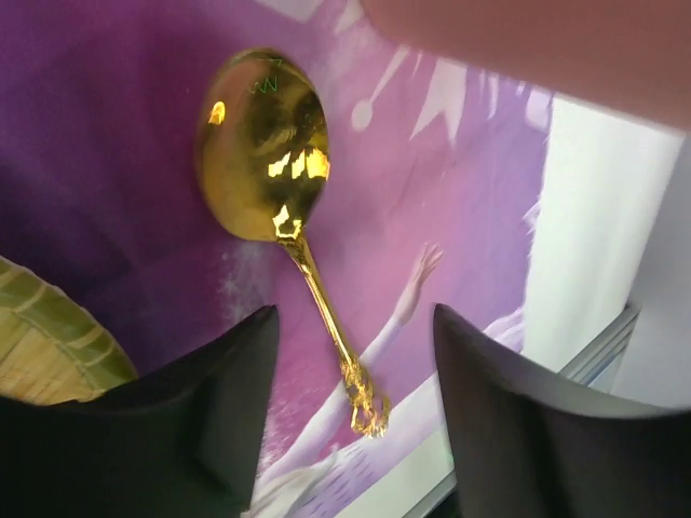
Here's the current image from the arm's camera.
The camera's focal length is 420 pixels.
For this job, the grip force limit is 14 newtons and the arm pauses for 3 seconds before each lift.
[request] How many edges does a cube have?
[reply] A cube has 12 edges.
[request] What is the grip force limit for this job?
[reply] The grip force limit is 14 newtons.
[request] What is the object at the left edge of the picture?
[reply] A round woven item with a green rim
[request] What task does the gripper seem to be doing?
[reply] Reaching to pick up a spoon
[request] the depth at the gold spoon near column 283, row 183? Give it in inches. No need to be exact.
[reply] 5 inches
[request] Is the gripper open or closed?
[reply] Open
